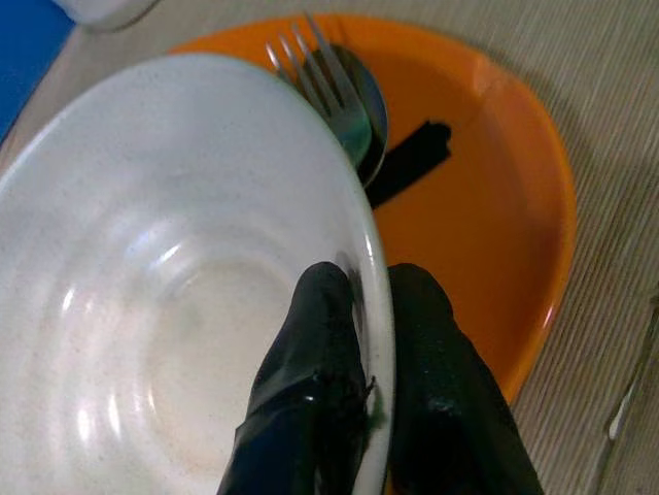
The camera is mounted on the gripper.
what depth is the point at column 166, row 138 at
0.130m
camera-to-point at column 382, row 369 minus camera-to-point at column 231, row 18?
-0.157m
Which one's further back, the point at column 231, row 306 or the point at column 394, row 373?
The point at column 231, row 306
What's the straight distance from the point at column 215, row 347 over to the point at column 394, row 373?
0.084m
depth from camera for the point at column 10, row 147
0.304m
